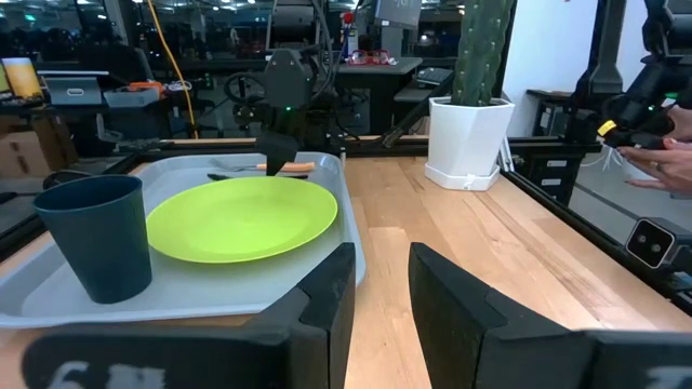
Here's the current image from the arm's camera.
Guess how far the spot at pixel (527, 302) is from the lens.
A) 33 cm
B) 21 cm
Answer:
A
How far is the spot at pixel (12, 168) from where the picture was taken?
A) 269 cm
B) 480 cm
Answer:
A
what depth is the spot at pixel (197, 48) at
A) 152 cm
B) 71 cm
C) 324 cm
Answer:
C
